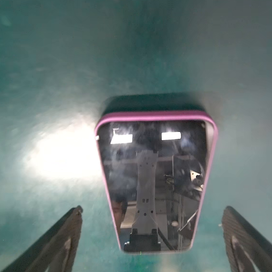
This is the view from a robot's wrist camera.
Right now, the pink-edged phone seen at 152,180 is 2.4 cm from the gripper tips.
